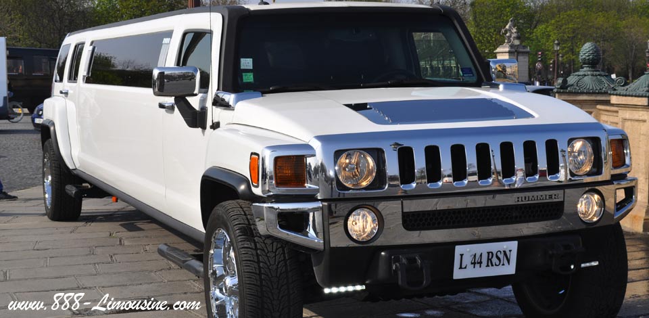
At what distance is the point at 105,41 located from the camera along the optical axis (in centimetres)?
790

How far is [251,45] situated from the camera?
5211mm

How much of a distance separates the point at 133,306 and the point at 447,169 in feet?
8.56

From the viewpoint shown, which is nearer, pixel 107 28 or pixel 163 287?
pixel 163 287

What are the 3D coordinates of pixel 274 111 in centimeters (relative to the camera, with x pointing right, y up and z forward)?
(-24, 23, 439)

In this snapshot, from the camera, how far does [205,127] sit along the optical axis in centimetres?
509

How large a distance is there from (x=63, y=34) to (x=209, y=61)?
212 ft

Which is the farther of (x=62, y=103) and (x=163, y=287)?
(x=62, y=103)

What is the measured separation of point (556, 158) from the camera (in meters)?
4.20

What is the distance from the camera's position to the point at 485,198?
13.3 ft

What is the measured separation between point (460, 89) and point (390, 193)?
1.47 metres

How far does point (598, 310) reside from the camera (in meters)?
4.58

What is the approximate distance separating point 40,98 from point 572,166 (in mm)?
36797

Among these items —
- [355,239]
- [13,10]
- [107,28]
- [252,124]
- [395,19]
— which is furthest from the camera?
[13,10]

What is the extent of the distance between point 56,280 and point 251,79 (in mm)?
2418

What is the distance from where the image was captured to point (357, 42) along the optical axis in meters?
5.45

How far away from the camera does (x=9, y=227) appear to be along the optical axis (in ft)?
29.6

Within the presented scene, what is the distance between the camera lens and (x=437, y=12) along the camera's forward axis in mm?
5797

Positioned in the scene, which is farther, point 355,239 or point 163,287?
point 163,287

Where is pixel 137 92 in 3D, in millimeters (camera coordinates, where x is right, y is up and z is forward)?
(-1333, 475, 6438)

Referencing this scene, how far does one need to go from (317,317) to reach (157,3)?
191ft

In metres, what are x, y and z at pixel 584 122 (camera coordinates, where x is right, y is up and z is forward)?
(1.25, 0.18, 4.35)

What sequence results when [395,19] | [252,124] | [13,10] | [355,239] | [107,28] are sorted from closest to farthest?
1. [355,239]
2. [252,124]
3. [395,19]
4. [107,28]
5. [13,10]
